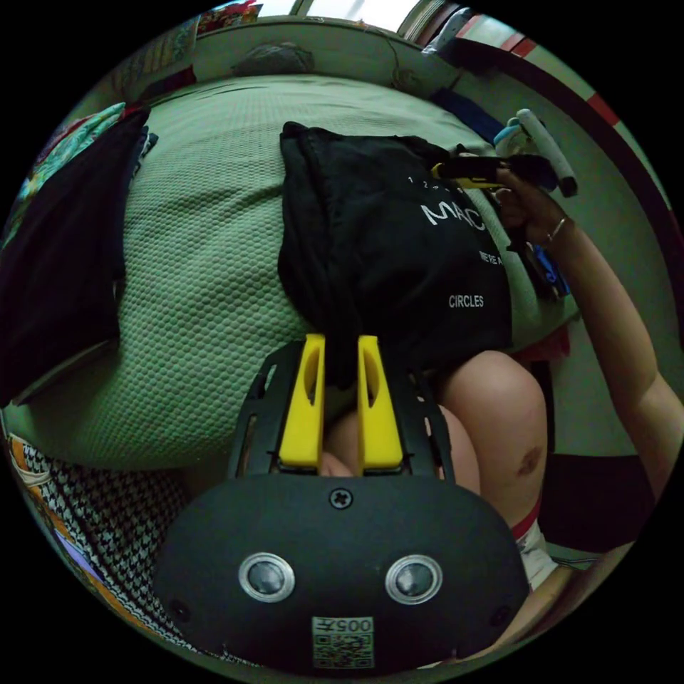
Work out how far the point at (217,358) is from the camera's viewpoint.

The camera is 18.9cm from the point at (217,358).

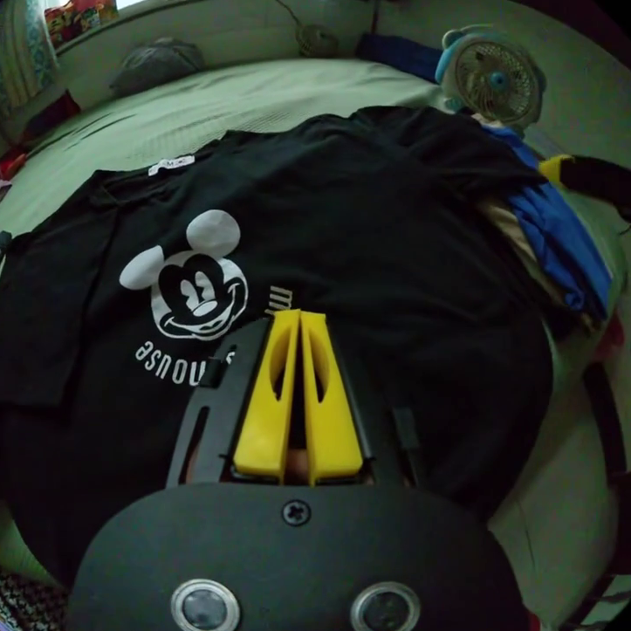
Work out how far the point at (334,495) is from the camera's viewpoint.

The camera is 4.8cm from the point at (334,495).

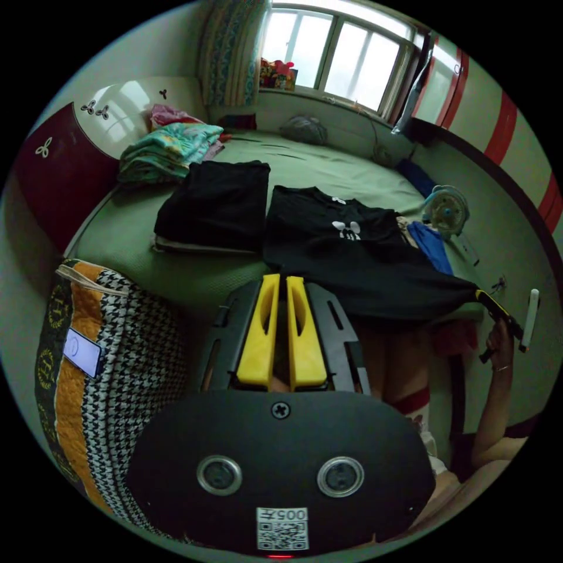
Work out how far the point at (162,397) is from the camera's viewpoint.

The camera is 54.4cm from the point at (162,397).

